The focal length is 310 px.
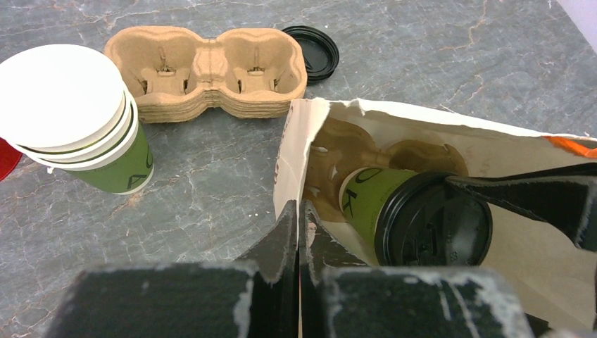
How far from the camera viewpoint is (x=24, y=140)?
0.200m

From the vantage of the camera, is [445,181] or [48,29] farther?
[48,29]

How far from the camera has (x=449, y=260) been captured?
20.9 centimetres

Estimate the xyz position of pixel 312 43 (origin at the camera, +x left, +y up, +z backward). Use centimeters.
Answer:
(-1.3, 18.5, -44.4)

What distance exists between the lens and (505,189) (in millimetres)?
148

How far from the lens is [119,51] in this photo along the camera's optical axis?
1.057 feet

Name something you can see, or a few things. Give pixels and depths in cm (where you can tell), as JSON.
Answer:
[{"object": "lidded green cup", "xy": [362, 198], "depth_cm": 24.5}, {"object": "loose black lid", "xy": [310, 51], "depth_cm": 43.7}, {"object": "paper bag", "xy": [298, 148]}]

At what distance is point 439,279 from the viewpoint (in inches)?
1.30

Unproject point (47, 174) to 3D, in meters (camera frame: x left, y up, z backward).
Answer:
(0.279, -0.005, -0.328)

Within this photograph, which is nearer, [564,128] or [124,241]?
[124,241]

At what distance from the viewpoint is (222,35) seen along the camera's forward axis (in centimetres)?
34.0

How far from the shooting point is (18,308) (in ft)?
0.913

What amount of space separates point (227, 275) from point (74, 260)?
0.355m

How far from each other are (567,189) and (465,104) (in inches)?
16.44

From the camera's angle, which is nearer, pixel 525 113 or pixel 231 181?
pixel 231 181

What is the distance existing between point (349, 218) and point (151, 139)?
257 mm

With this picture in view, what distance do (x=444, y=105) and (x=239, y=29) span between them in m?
0.320

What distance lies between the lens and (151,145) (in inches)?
14.22
